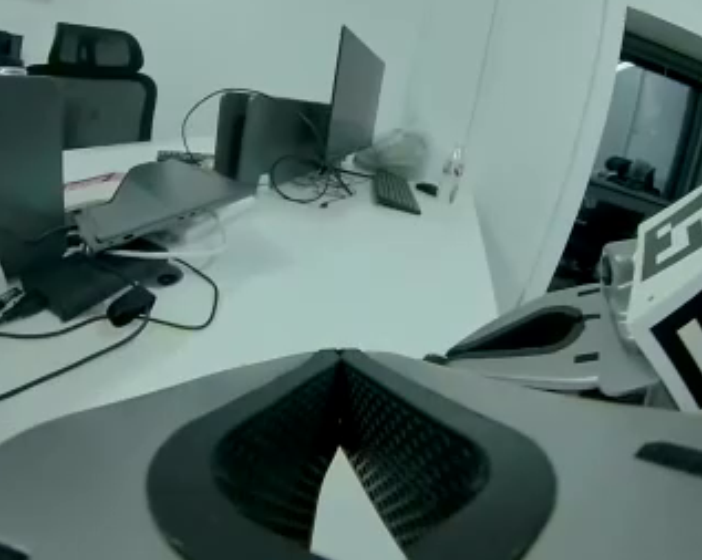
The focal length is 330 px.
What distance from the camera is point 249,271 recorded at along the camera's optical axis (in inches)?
20.43

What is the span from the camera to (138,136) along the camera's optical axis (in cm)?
107.1

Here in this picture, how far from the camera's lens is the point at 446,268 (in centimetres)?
68.4

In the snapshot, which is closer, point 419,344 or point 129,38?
point 419,344

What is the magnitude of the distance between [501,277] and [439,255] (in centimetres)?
108.4

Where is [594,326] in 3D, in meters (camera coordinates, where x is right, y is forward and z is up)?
(0.136, 0.173, -0.033)

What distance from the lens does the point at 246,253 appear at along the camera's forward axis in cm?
56.1

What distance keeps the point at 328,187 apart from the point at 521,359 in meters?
0.913

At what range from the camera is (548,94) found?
1.219 metres

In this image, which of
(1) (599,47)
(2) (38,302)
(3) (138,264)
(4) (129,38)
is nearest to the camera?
(2) (38,302)

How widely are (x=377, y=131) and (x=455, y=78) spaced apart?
456mm

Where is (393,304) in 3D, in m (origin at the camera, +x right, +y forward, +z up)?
(0.065, 0.533, -0.039)

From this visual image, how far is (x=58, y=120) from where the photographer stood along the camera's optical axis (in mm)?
279

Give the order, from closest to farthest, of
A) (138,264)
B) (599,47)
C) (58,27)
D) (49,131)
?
(49,131), (138,264), (58,27), (599,47)

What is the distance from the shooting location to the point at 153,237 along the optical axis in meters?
0.486

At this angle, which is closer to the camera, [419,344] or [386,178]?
[419,344]

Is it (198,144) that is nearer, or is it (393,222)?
(393,222)

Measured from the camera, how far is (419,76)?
1.356m

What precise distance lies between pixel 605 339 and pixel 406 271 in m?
0.483

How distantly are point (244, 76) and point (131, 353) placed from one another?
5.917 feet

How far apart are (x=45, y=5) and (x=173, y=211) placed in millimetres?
3465

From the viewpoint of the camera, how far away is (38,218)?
0.311 metres

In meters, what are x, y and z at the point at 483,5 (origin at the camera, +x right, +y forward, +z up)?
(0.636, 1.119, 1.195)
